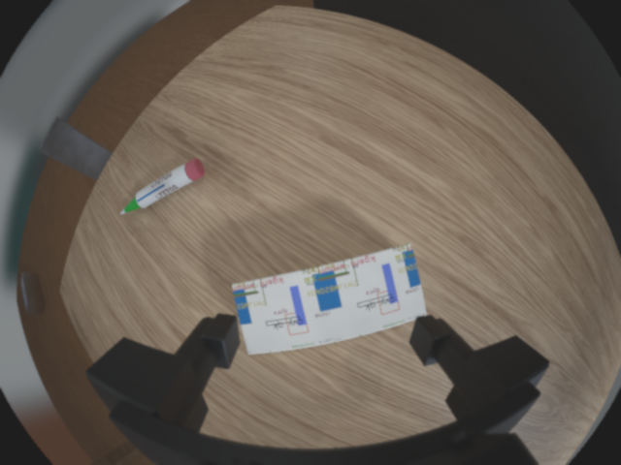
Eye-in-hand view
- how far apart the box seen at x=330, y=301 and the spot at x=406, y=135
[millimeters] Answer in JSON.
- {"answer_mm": 158}
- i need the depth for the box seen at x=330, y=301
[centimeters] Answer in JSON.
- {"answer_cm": 12.0}
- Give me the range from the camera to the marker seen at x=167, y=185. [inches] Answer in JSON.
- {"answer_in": 6.5}
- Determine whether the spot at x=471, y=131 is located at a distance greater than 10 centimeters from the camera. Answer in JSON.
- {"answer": true}
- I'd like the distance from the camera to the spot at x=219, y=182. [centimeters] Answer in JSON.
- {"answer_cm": 17.6}
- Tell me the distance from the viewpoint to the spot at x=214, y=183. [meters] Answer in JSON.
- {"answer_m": 0.176}
